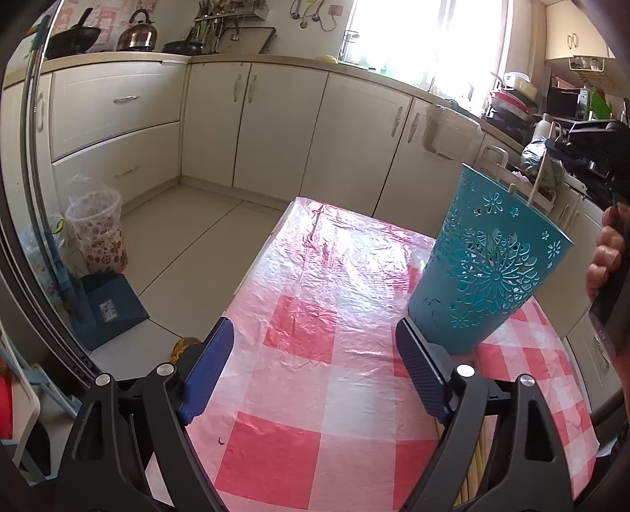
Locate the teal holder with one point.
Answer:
[488, 268]

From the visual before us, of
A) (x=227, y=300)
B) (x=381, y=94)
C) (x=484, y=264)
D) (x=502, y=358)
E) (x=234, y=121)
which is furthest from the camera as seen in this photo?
(x=234, y=121)

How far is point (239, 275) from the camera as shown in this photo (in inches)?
33.15

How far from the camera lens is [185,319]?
2.086ft

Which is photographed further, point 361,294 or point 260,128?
point 260,128

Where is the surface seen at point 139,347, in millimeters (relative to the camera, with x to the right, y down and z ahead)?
(-477, 252, 505)

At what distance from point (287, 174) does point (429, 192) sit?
0.687m

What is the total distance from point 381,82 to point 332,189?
55.8 cm

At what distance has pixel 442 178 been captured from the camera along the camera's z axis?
960 mm

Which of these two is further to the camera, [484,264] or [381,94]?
[381,94]

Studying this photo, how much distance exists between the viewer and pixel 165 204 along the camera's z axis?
1.073 metres

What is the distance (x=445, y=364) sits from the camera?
7.6cm

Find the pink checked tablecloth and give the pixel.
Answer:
(307, 355)

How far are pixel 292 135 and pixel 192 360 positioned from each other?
1.110m

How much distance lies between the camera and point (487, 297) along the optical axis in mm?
157

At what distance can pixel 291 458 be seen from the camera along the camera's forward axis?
108 millimetres

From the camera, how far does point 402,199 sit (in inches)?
41.99

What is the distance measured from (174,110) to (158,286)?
927 mm

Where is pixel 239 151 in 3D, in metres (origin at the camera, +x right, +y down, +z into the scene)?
(-0.370, -0.525, 1.103)
